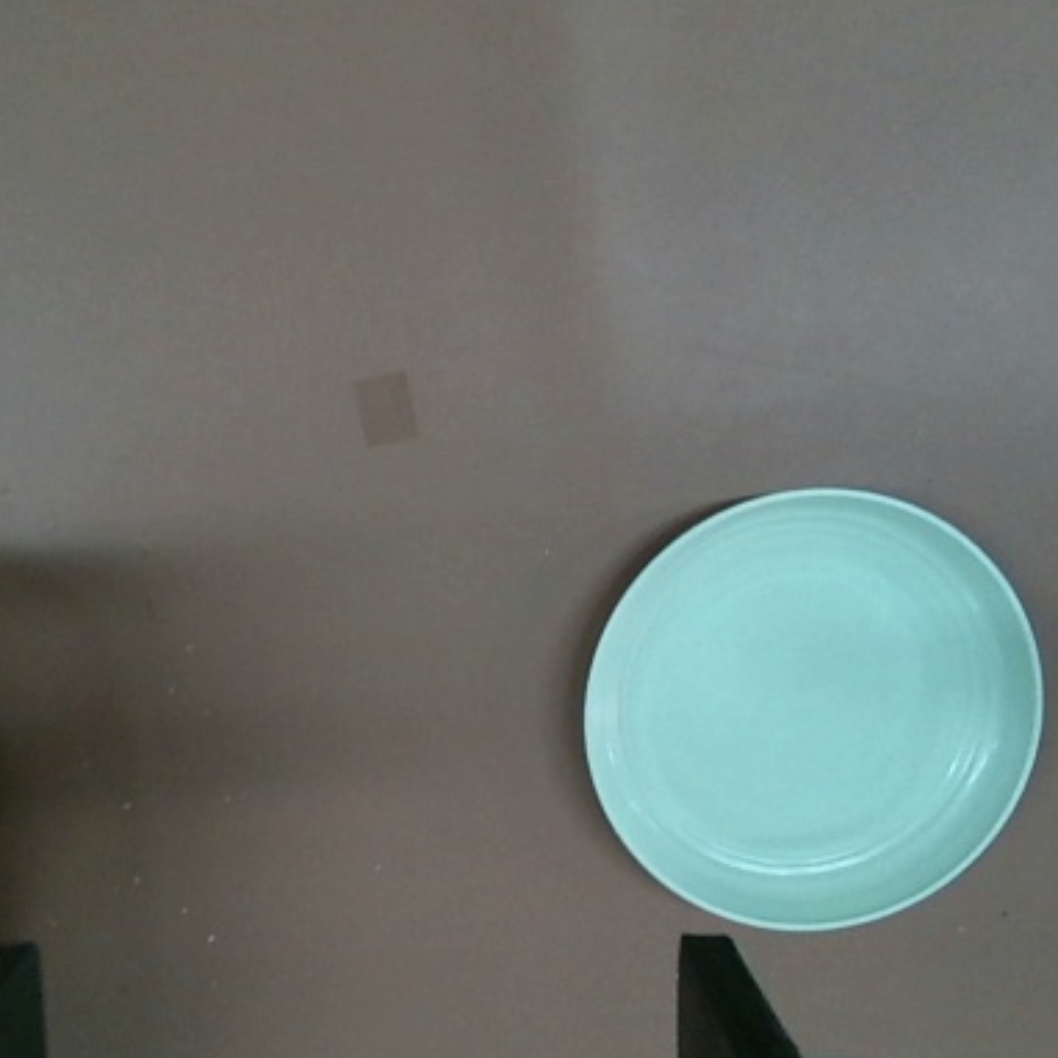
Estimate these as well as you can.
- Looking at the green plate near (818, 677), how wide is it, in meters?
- approximately 0.200 meters
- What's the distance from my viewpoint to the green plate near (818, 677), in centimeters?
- approximately 48.1 centimeters
